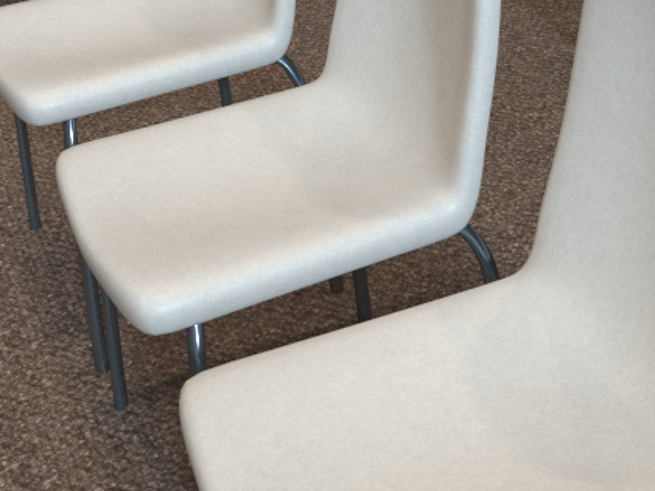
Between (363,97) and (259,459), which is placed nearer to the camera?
(259,459)

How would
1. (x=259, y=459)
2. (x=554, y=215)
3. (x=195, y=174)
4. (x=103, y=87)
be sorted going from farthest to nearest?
(x=103, y=87) > (x=195, y=174) > (x=554, y=215) > (x=259, y=459)

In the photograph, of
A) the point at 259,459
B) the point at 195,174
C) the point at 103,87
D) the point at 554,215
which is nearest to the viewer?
the point at 259,459

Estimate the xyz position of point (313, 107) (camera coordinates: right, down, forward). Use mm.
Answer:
(-21, -195, 1968)

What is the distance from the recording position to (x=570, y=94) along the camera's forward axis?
1.45 meters

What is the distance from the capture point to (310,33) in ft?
11.1

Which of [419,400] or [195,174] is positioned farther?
[195,174]

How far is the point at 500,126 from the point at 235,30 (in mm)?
819

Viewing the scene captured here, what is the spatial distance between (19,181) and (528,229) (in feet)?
3.48

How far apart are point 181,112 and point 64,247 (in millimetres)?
555

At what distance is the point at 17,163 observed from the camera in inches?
115

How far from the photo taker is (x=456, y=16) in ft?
5.69

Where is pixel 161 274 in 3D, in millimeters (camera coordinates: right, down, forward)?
(-191, 30, 1624)

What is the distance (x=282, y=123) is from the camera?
194 cm

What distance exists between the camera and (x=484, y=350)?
57.7 inches

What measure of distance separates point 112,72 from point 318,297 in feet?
1.81

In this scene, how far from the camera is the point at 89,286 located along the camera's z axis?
2.21 metres

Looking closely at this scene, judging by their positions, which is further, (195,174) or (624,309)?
(195,174)

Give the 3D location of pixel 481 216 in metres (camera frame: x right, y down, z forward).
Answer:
(0.29, -0.05, 2.58)

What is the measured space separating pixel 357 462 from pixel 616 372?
0.28m

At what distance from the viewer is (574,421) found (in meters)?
1.37

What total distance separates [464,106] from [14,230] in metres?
1.30

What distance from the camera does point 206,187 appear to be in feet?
6.02
